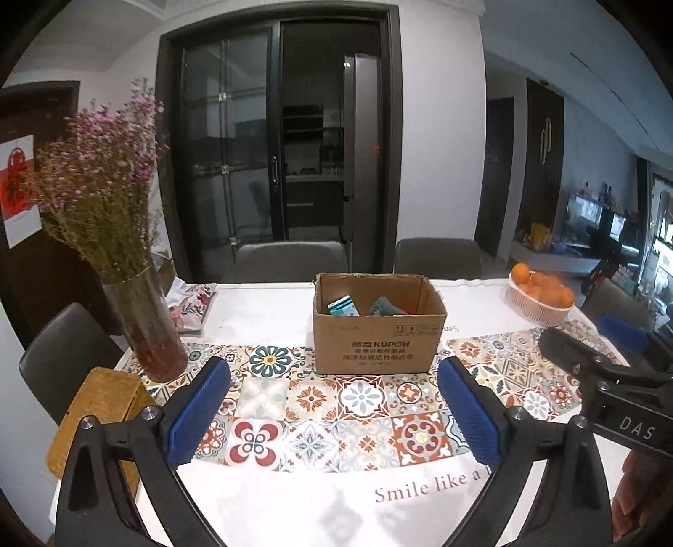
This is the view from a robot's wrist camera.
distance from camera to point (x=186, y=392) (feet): 0.3
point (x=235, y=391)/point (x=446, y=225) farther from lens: point (x=446, y=225)
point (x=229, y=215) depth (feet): 5.4
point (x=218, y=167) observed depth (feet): 4.8
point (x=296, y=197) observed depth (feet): 11.0
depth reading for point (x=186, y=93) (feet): 3.8
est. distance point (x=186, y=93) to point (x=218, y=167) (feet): 2.1
